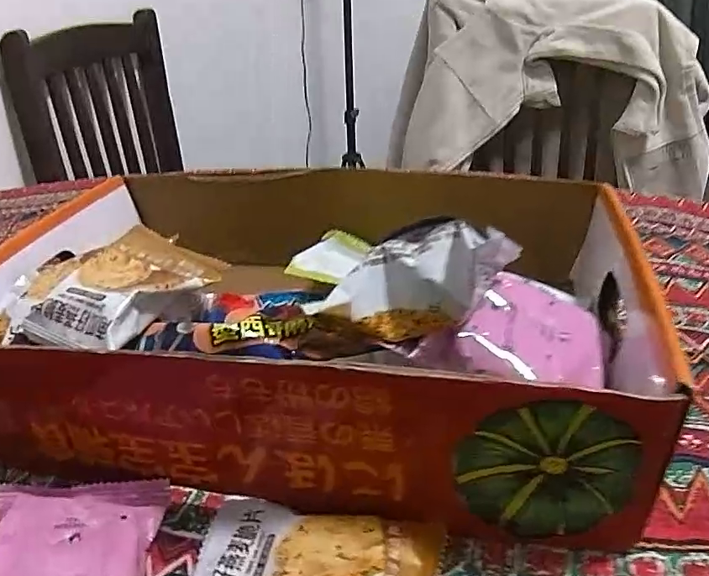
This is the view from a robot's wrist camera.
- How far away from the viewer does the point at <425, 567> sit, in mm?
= 186
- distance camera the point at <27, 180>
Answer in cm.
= 90.3
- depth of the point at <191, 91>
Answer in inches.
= 52.1
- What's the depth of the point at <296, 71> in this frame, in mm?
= 1726
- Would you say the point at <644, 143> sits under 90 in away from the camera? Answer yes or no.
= yes
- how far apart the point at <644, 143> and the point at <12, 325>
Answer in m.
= 1.038
